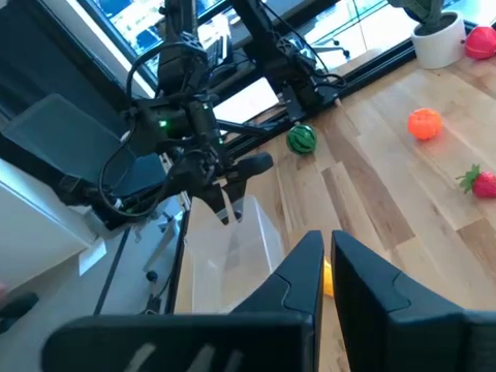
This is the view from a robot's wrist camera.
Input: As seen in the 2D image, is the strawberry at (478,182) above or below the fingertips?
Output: above
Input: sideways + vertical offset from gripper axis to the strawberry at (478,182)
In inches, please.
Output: right by 8.7 in; down by 3.4 in
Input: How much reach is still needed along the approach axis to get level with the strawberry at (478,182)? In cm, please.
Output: 30.1 cm
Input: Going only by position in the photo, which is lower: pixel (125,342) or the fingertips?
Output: pixel (125,342)
